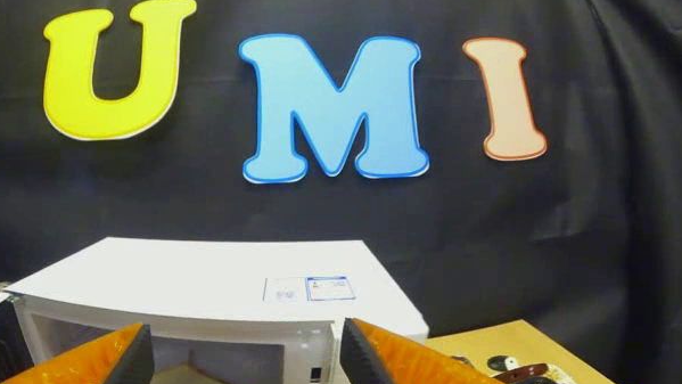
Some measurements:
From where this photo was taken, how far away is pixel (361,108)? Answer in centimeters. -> The depth is 65.6 centimeters.
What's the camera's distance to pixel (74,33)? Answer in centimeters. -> Roughly 50.5 centimeters.
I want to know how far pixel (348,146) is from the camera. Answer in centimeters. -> Estimated at 65.3 centimeters.
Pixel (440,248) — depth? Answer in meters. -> Somewhere near 0.697 meters.
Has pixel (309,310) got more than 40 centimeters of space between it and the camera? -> No.
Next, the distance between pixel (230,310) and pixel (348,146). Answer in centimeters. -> Best guess: 43.3 centimeters.
